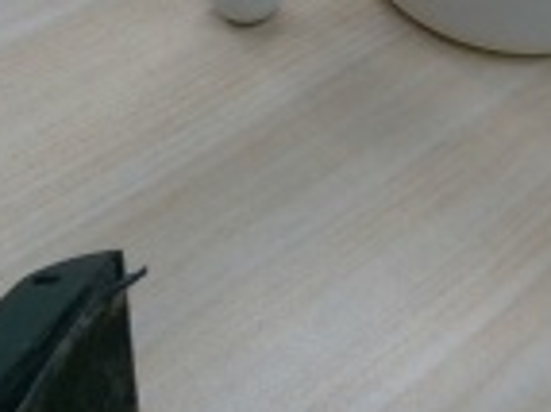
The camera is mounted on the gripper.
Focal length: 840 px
Prompt: Check: the spot at column 213, row 5 nearer than 30 cm to camera? (Y/N)
Response: Y

Prompt: For this image, determine the depth of the spot at column 387, row 71. Tell me briefly.
Response: Around 18.6 cm.

Prompt: How much is the distance from the spot at column 252, row 402 to the spot at column 198, row 82? Tell me briefly.
Response: Just about 7.6 cm.

